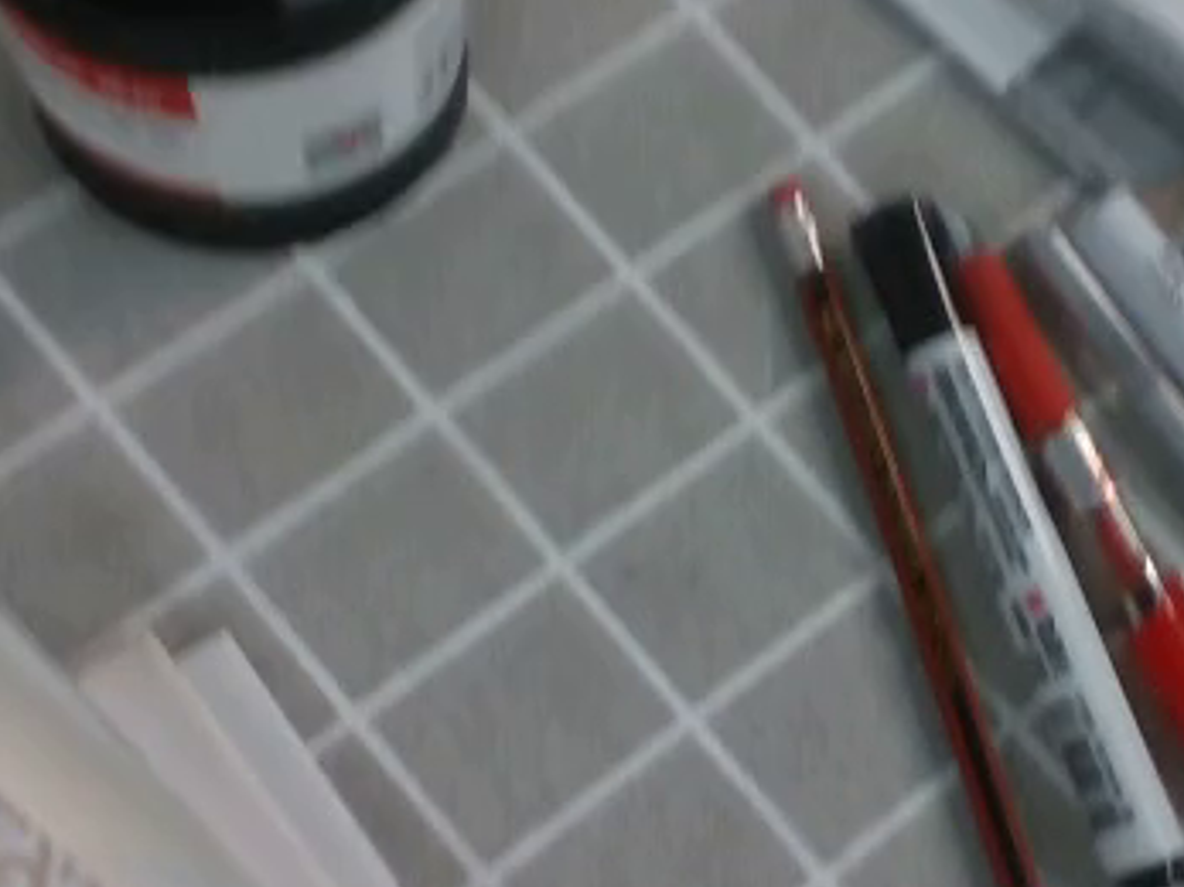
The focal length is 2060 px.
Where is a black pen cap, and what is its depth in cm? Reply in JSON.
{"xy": [905, 237], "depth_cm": 39.8}
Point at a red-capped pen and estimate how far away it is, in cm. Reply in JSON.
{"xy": [1178, 653], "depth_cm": 38.6}
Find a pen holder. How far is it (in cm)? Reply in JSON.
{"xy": [223, 117], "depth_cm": 33.6}
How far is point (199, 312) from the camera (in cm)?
39.2
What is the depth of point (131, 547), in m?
0.379
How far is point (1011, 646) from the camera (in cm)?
39.3
